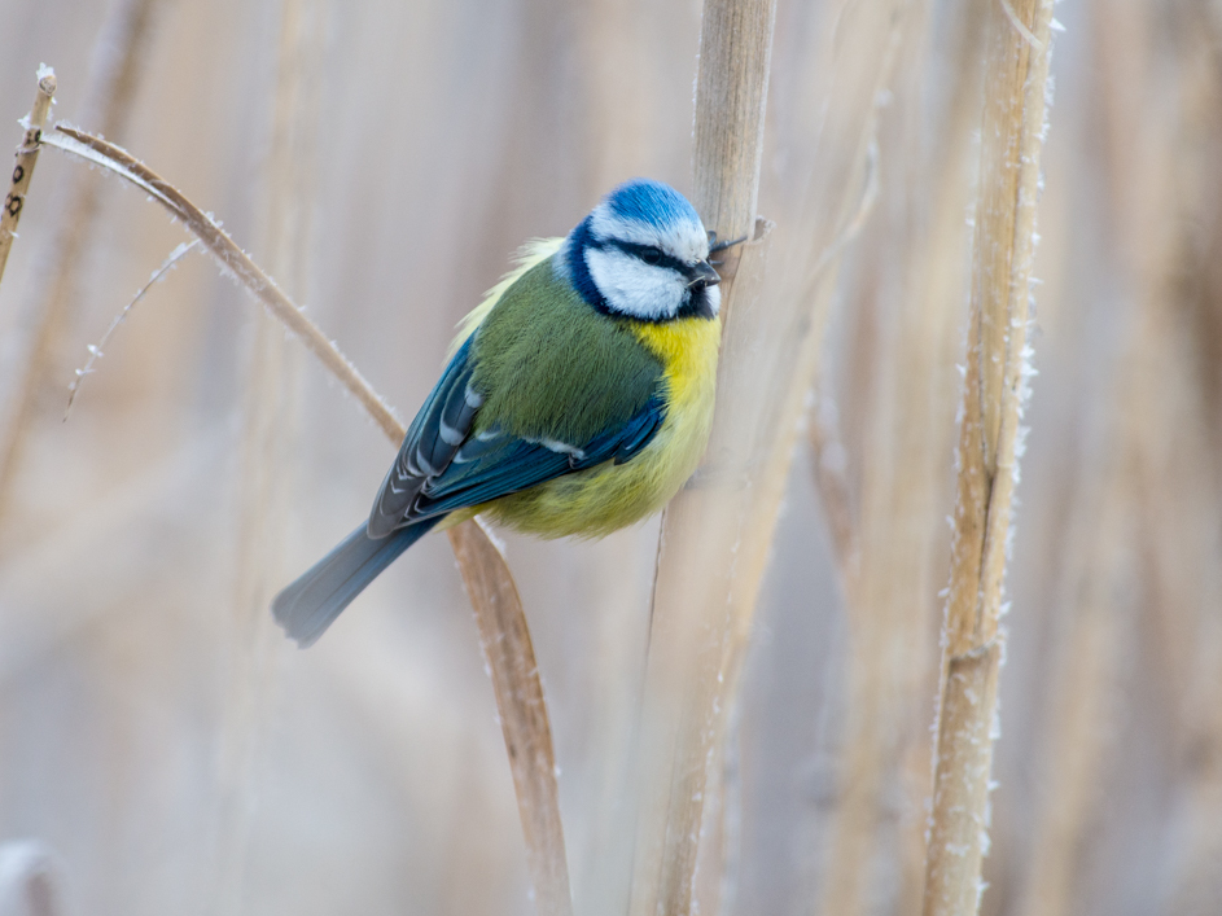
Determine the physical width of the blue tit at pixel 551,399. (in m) 0.051 m
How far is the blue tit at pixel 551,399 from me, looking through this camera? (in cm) 29.7 cm
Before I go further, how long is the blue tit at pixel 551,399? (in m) 0.108 m
